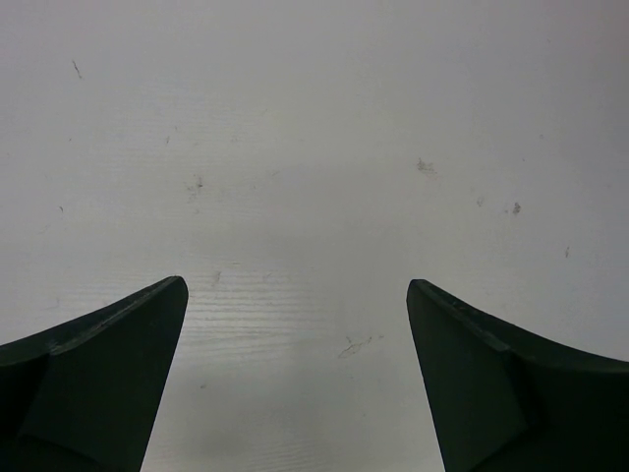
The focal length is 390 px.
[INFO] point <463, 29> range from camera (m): 0.399
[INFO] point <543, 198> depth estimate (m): 0.357
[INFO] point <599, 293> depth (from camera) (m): 0.339
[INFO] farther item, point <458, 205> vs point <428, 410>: point <458, 205>
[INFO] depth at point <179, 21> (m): 0.328
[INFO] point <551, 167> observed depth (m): 0.370
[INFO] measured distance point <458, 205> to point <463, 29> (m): 0.204
